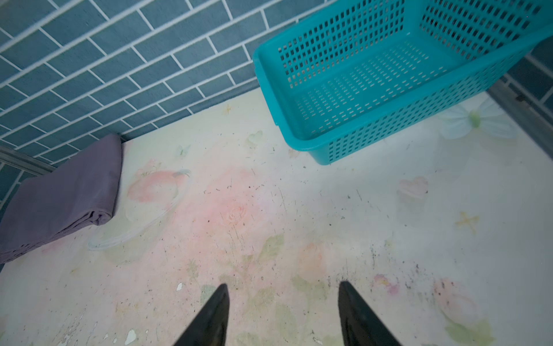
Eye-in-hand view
From the end effector fingertips to the teal basket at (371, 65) it is 0.448 metres.
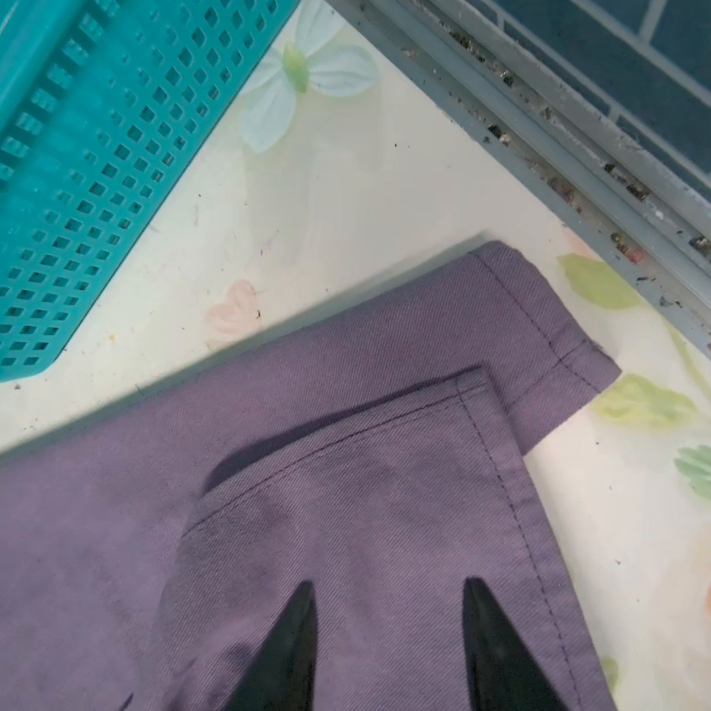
From the end effector fingertips to the teal perforated basket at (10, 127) it is 0.205 metres.
